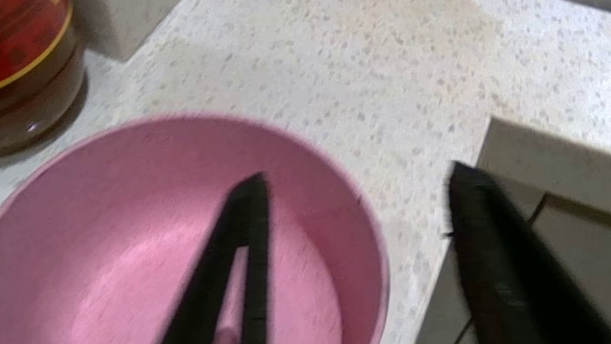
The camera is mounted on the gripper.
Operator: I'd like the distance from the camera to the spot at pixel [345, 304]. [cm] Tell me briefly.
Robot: It's 20.4 centimeters away.
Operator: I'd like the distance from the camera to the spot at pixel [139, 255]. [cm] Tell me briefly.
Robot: It's 22.1 centimeters away.
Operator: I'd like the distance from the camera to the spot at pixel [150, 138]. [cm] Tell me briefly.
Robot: It's 21.1 centimeters away.
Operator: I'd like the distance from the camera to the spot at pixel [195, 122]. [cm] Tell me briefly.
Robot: It's 21.0 centimeters away.
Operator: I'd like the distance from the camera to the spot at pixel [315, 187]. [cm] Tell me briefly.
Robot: It's 20.8 centimeters away.
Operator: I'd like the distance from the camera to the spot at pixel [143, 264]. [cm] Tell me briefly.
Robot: It's 21.9 centimeters away.
